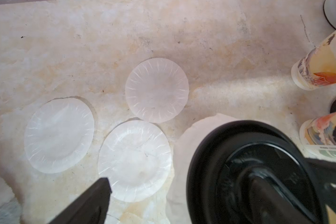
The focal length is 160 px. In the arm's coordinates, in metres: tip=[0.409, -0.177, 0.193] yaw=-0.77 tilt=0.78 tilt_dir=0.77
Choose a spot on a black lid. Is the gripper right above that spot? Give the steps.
Black lid: pixel (219, 151)
Going straight down, the gripper lands at: (177, 181)
Offset right in the picture ≈ 0.025 m
Offset up in the picture ≈ 0.017 m
Picture right, in the arm's axes = (cos(yaw), sin(yaw)) = (cos(-0.77), sin(-0.77)) = (0.718, -0.696)
Picture up, in the arm's axes = (-sin(yaw), cos(yaw)) = (0.696, 0.718)
Move = offset right * picture right + offset up * picture up = 0.025 * (0.718, -0.696) + 0.017 * (0.696, 0.718) = (0.030, -0.005) m
Target = tip + move = (0.409, -0.177) + (0.030, -0.005) = (0.439, -0.182) m
Distance to move = sqrt(0.030^2 + (-0.005)^2) = 0.030 m
Lined up (within 0.02 m)? 0.030 >= 0.02, so no
